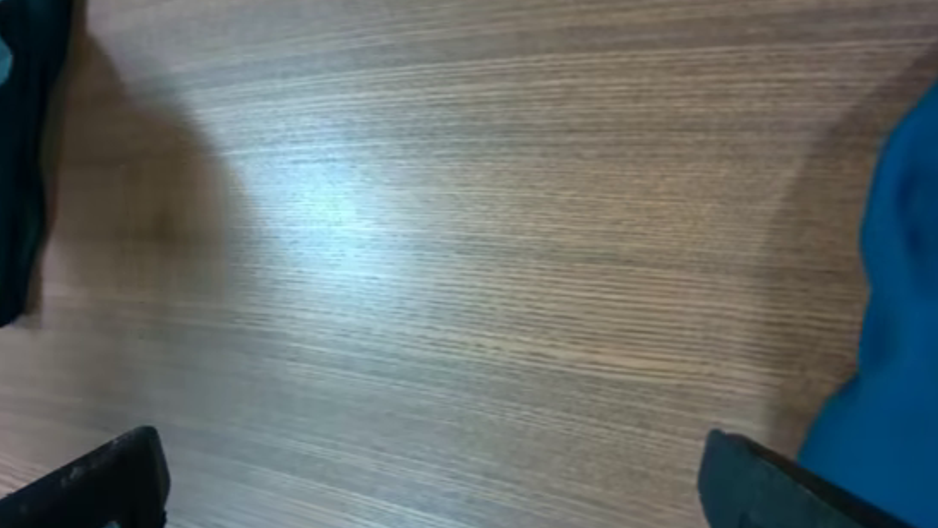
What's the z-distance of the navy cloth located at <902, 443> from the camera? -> As far as I can tell, the navy cloth located at <902, 443> is 7.7 in from the camera.
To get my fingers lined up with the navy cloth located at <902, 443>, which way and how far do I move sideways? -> Lining my fingers up with the navy cloth located at <902, 443> takes a sideways move of 6.4 in to the right.
